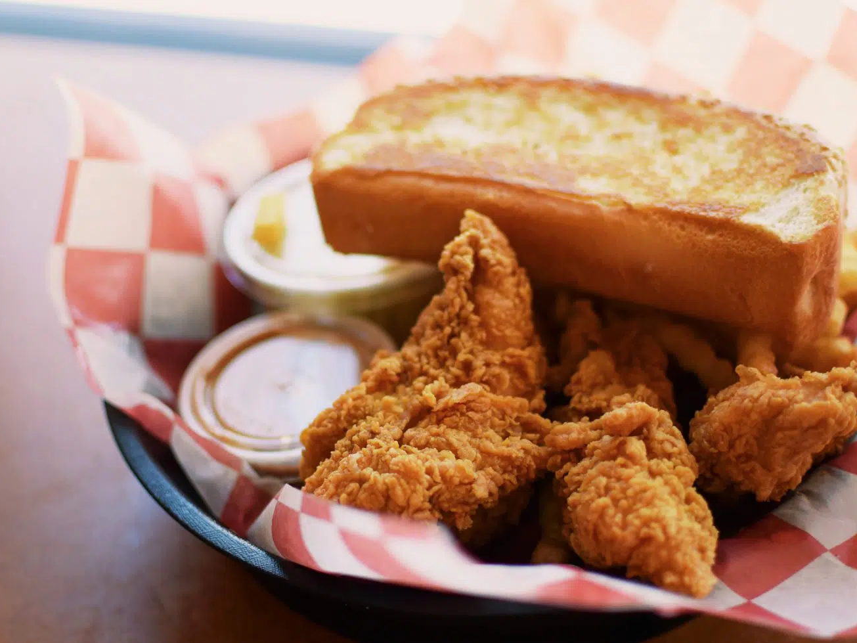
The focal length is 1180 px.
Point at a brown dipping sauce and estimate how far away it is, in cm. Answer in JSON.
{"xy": [276, 382], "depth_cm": 30.3}
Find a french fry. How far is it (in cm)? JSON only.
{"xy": [551, 529], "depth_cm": 24.8}
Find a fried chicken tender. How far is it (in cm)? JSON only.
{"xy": [446, 401], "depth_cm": 25.1}
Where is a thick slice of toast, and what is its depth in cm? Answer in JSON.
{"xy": [602, 194], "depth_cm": 27.3}
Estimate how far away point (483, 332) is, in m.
0.266
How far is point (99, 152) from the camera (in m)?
0.322
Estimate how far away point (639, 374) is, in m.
0.269
